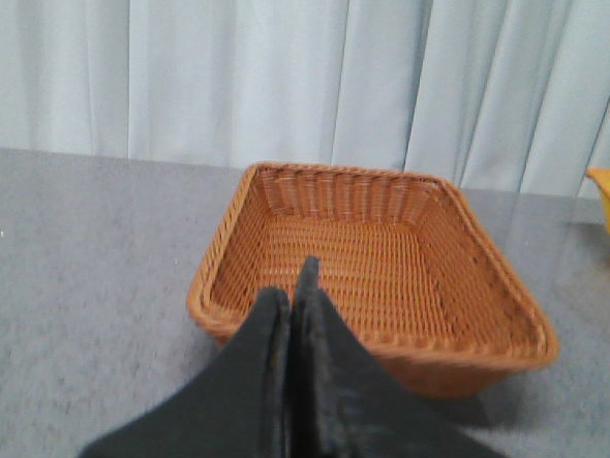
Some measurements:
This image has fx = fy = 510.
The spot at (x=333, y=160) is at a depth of 0.79 meters.
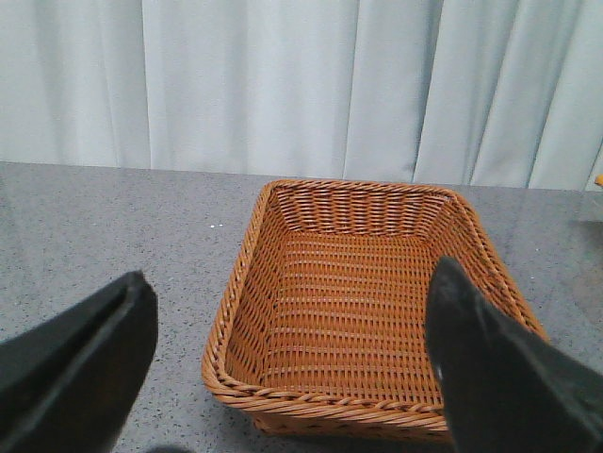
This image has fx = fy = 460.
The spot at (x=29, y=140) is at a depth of 0.75 meters.
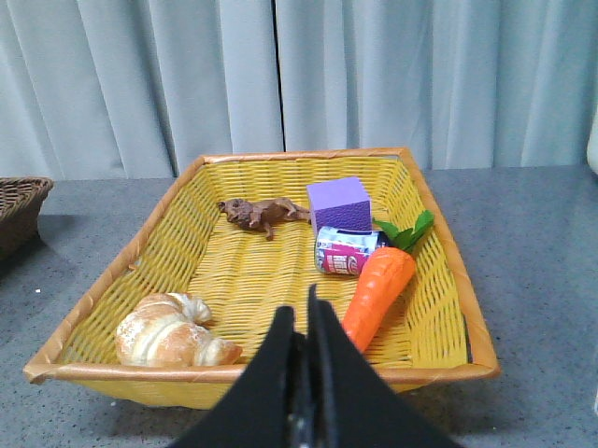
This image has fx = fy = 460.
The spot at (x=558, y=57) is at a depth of 0.65 meters.
